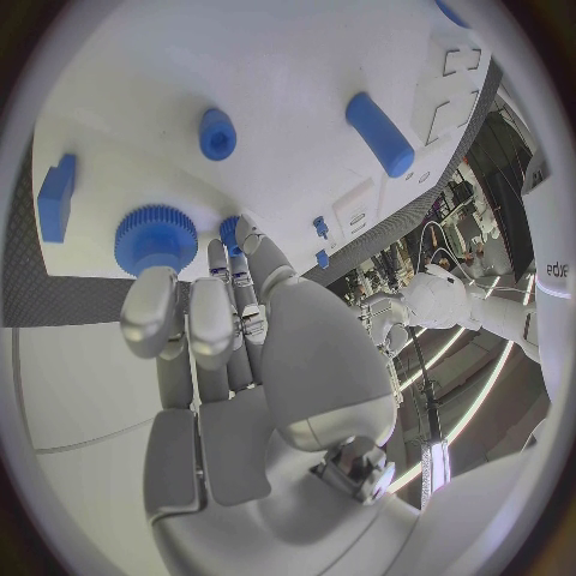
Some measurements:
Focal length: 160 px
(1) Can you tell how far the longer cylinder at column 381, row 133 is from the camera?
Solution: 0.056 m
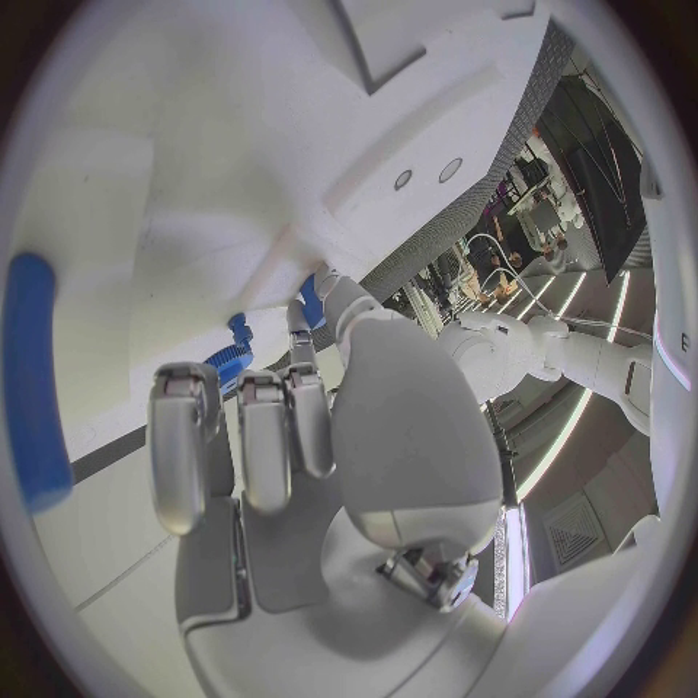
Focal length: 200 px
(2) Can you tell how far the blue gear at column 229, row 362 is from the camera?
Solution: 0.157 m
